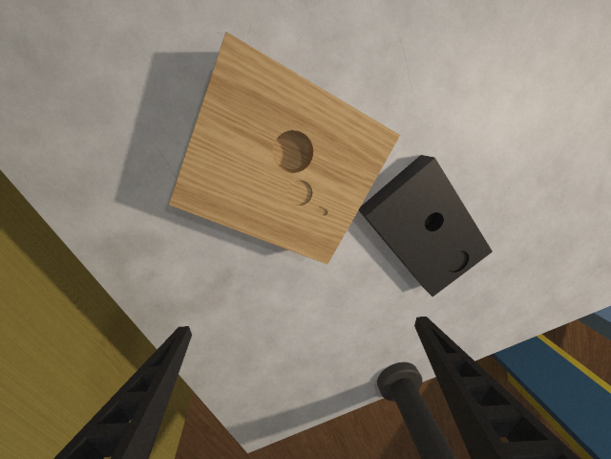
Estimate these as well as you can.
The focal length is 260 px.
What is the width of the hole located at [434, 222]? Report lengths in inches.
1
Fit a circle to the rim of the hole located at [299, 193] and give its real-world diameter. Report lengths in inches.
1
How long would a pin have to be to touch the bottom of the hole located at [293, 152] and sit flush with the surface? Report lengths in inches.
1
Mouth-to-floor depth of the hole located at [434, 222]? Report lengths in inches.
1
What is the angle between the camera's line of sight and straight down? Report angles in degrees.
23
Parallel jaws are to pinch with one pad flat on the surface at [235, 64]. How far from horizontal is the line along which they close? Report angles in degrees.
90
